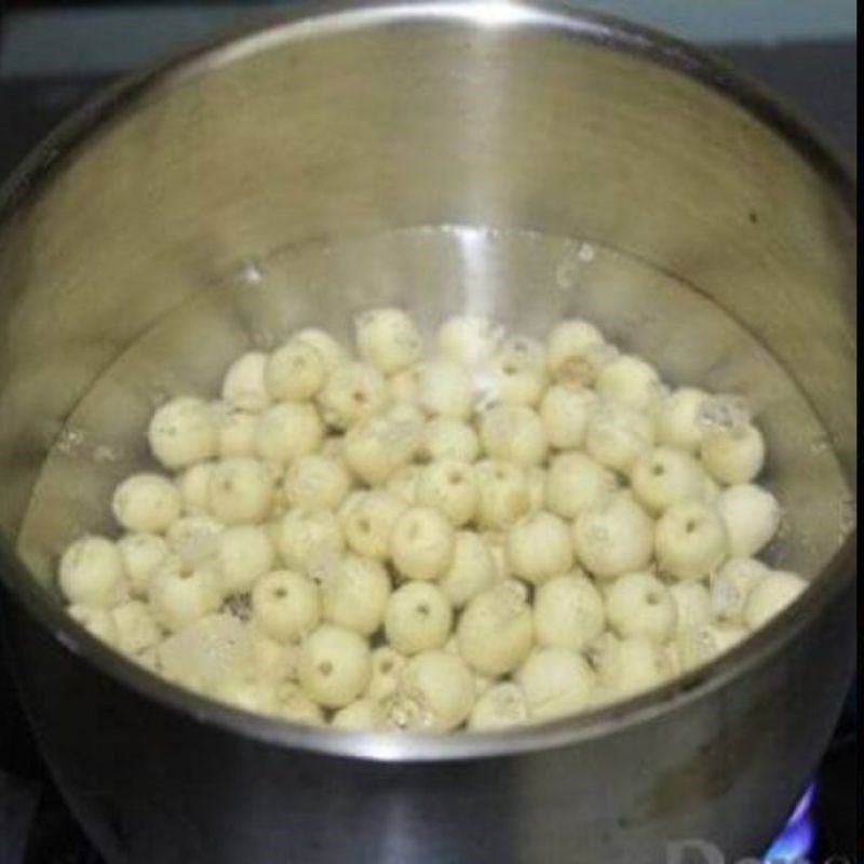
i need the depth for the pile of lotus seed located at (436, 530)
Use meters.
I'd estimate 0.556 meters.
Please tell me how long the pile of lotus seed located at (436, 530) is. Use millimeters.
Looks like 135 millimeters.
